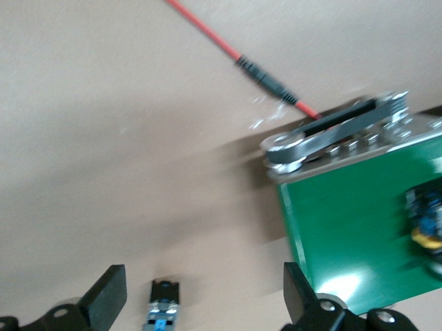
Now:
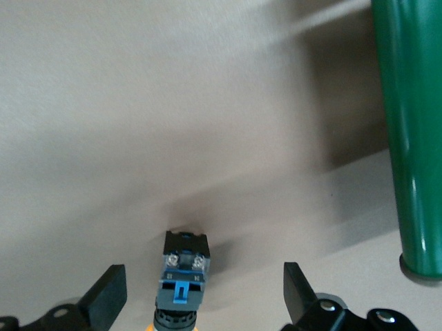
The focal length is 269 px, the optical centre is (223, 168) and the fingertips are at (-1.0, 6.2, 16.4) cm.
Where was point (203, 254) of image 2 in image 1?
[175, 301]
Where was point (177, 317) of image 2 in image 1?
out of view
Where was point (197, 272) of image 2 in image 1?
[171, 313]
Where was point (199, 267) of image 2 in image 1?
[172, 311]
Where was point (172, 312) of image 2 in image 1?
out of view
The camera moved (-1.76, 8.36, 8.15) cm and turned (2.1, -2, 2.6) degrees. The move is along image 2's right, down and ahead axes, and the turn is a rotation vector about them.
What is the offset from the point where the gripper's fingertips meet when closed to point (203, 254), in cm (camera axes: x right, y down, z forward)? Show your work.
Match in image 1: (175, 301)
Lens distortion: small
With the camera's turn undone = (175, 301) rotated by (-2.1, 2, -2.6) degrees = (190, 315)
Disparity in y = 315 - 254 = 61 px
Pixels from centre = 315 - 168 = 147 px
Depth = (focal length * move down - pixels from centre * move ahead) / disparity = (269 * 8.36 - 147 * 8.15) / 61 = (2248.84 - 1198.05) / 61 = 1050.79 / 61 = 17.2 cm
Right of the camera = (x - centre x) * depth / focal length = (203 - 223) * 17.2 / 269 = -1.3 cm
Down from the camera = (y - centre y) * depth / focal length = (254 - 168) * 17.2 / 269 = 5.5 cm
Offset = (right, down, depth) - fingertips = (-1.3, 5.5, 17.2) - (-1.0, 6.2, 16.4) = (-0.3, -0.7, 0.8) cm
Would closing now pinch that exact spot? maybe
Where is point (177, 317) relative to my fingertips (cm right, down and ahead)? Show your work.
Match in image 1: out of view, so can't triangulate
Estimated depth ~ 17.3 cm
Right of the camera = (x - centre x) * depth / focal length = (177 - 223) * 17.3 / 269 = -3.0 cm
Down from the camera = (y - centre y) * depth / focal length = (317 - 168) * 17.3 / 269 = 9.6 cm
Offset = (right, down, depth) - fingertips = (-3.0, 9.6, 17.3) - (-1.0, 6.2, 16.4) = (-2.0, 3.4, 0.9) cm
Would closing now pinch that exact spot? no
